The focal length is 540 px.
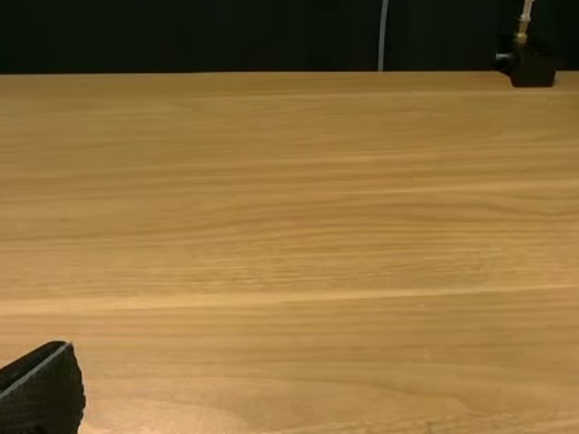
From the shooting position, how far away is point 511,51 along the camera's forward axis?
571 mm

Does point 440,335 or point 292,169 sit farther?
point 292,169

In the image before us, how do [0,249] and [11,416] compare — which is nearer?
[11,416]

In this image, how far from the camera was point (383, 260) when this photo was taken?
0.34 metres

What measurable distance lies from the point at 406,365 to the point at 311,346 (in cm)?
5.0

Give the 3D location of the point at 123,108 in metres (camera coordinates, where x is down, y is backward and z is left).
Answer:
(-0.104, -0.522, 0.158)

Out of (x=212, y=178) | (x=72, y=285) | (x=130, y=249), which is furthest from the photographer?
(x=212, y=178)

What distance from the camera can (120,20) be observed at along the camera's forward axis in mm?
650

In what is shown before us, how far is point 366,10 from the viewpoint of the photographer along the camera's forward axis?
0.65 metres

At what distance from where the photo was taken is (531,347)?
0.28 m

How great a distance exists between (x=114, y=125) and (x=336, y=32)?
1.032 ft

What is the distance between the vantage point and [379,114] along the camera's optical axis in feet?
1.67

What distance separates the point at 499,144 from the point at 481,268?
0.561 feet

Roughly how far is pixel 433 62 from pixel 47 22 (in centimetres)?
48.0

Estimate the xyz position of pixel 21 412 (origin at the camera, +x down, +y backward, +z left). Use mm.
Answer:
(24, -71, 33)

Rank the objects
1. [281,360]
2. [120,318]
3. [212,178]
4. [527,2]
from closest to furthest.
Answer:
[281,360]
[120,318]
[212,178]
[527,2]

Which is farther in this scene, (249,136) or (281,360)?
(249,136)

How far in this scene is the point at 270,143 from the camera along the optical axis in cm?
46.5

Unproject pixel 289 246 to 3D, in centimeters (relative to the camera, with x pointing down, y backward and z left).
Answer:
(1.9, -35.2, -0.1)

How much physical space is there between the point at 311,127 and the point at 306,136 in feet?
0.05

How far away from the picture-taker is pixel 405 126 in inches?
19.16

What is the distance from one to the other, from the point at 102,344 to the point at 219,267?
3.12 inches

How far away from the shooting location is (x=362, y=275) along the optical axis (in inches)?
12.93
